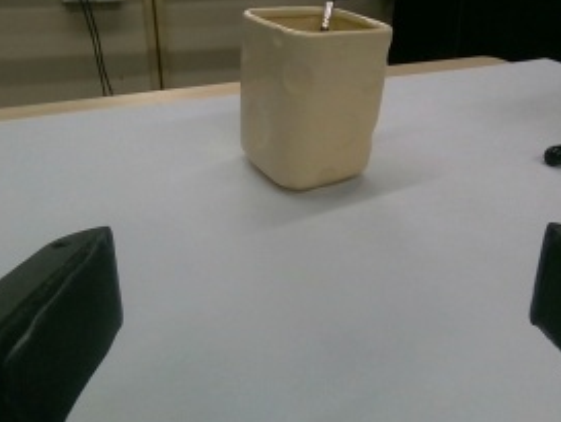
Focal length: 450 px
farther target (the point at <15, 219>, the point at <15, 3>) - the point at <15, 3>
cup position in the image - <313, 95>
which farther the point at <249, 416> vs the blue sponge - not in this picture
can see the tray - false
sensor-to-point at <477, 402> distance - 18.7 cm
